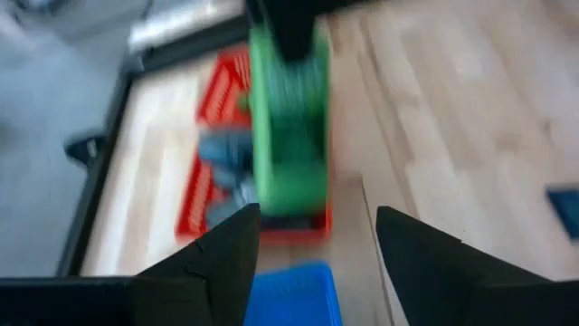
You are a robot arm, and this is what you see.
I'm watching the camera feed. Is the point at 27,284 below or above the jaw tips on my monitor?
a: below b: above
a
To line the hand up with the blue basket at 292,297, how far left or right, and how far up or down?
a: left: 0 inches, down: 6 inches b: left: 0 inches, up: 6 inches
a
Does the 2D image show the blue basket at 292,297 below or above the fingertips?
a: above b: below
b
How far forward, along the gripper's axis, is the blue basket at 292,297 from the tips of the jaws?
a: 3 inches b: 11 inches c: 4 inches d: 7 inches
c
